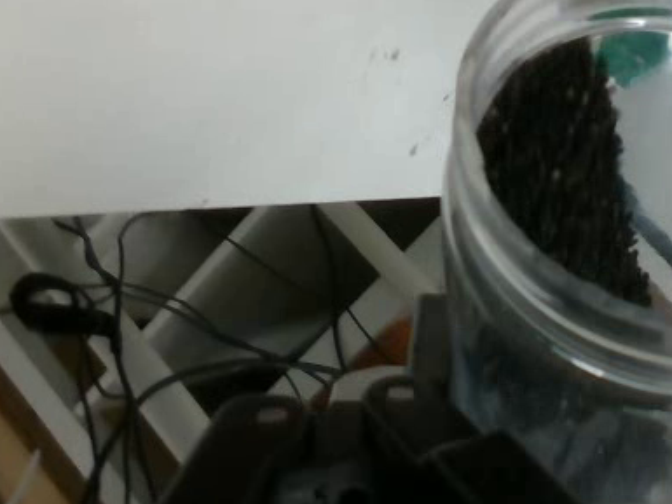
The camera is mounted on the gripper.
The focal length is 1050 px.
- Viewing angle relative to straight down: 73°
